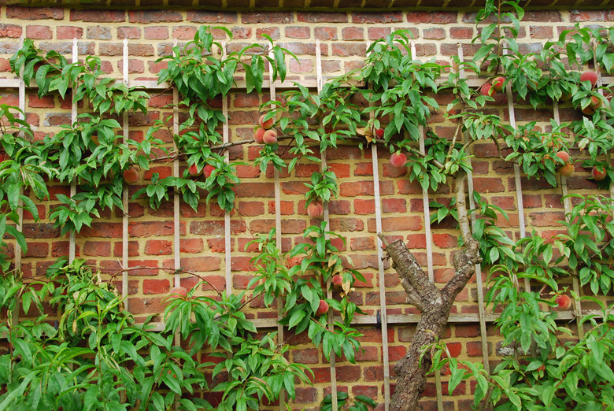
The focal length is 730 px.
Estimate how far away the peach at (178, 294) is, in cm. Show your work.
Edges: (168, 293), (187, 291)
Actual span ≈ 7.2 cm
Span in the image = √((187 - 168)² + (293 - 291)²) = 19 px
Distance = focal length × actual span / span in the image = 730 × 7.2 / 19 = 276.6 cm
